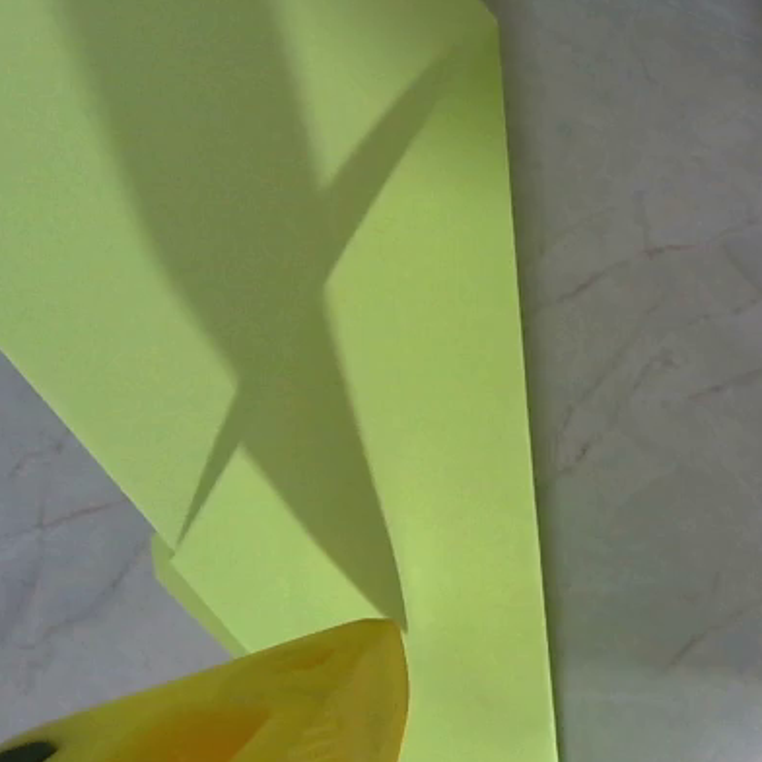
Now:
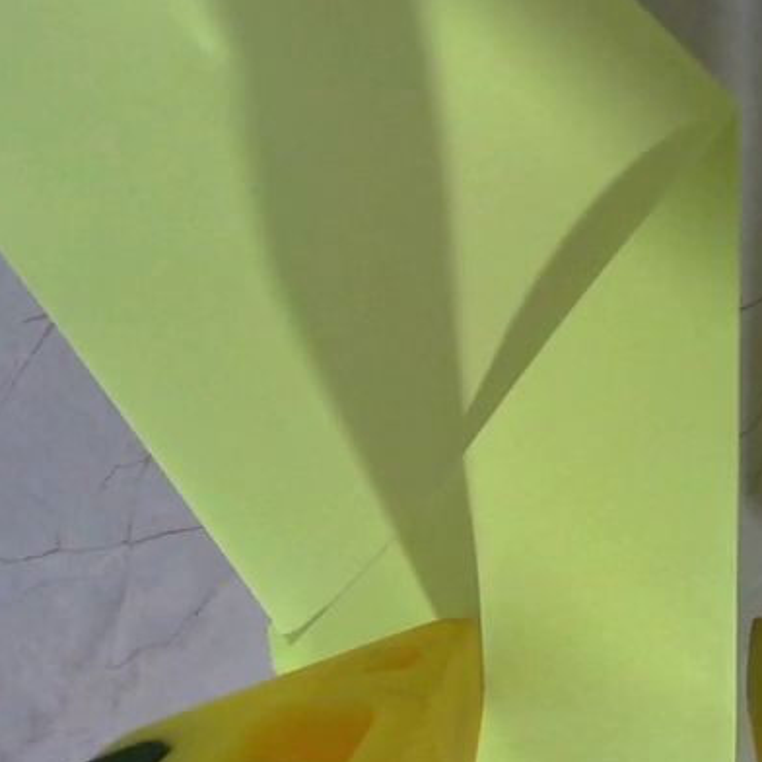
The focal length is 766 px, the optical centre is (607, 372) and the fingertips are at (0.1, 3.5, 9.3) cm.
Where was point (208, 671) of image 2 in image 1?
[128, 639]
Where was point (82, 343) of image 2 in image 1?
out of view
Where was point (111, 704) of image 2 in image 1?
[25, 684]
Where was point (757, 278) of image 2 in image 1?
[605, 252]
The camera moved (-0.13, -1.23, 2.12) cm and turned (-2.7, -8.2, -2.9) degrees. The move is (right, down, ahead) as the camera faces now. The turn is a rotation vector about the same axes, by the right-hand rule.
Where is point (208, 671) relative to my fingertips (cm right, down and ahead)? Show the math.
Match in image 1: (128, 639)
Lens distortion: small
Without the rotation = (128, 639) rotated by (2.7, 8.2, 2.9) degrees = (264, 561)
Parallax in y = 561 - 671 = -110 px
Pixels from centre = 561 - 372 = 189 px
Depth = (focal length * move down - pixels from centre * move ahead) / parallax = (766 * (-1.23) - 189 * 2.12) / (-110) = (-942.18 - 400.68) / (-110) = -1342.86 / (-110) = 12.2 cm
Right of the camera = (x - centre x) * depth / focal length = (208 - 607) * 12.2 / 766 = -6.4 cm
Down from the camera = (y - centre y) * depth / focal length = (671 - 372) * 12.2 / 766 = 4.8 cm
From the fingertips = (right, down, depth) - fingertips = (-6.4, 4.8, 12.2) - (0.1, 3.5, 9.3) = (-6.5, 1.3, 2.9) cm
Is that point where the fingertips would close? no
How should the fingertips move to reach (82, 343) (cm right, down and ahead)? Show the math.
Match in image 1: out of view, so can't triangulate
Estimated depth: about 11.7 cm
Right of the camera = (x - centre x) * depth / focal length = (82 - 607) * 11.7 / 766 = -8.0 cm
Down from the camera = (y - centre y) * depth / focal length = (343 - 372) * 11.7 / 766 = -0.4 cm
From the fingertips = (right, down, depth) - fingertips = (-8.0, -0.4, 11.7) - (0.1, 3.5, 9.3) = (-8.1, -3.9, 2.4) cm
Is that point where the fingertips would close? no
